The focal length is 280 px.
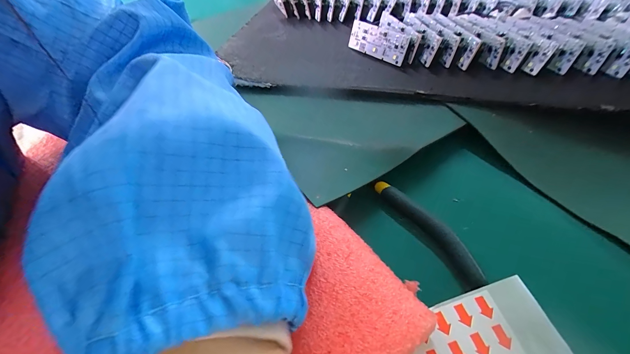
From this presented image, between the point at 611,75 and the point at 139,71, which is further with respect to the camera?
the point at 611,75

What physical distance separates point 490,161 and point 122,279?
0.220 m

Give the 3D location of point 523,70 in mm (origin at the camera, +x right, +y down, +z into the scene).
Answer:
(169, -87, 230)

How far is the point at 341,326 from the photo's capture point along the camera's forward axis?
0.384 ft

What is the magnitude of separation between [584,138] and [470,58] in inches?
4.03

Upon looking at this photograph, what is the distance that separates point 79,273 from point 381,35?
0.268m

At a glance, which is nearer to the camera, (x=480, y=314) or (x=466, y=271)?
(x=480, y=314)

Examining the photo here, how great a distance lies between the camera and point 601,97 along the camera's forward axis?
0.204 m

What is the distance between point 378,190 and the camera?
196 millimetres

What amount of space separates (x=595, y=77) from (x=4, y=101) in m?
0.408

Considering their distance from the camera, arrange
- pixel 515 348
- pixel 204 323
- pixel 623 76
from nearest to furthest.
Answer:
pixel 204 323 → pixel 515 348 → pixel 623 76

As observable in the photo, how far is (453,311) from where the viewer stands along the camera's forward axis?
12.9 cm

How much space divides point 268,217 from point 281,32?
0.293 metres

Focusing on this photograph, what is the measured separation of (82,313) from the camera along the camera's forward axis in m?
0.082

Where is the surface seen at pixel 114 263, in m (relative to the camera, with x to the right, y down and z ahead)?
(-0.058, 0.025, 0.083)

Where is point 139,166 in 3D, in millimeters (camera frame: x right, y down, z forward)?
(-55, -3, 89)

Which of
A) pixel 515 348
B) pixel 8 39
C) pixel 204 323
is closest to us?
pixel 204 323

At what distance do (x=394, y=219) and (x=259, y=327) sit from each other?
0.397 ft

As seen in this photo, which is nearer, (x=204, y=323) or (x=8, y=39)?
(x=204, y=323)

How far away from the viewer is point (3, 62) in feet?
0.495

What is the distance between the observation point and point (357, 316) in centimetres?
11.8

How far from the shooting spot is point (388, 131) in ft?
0.684

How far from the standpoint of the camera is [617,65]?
21.5 cm
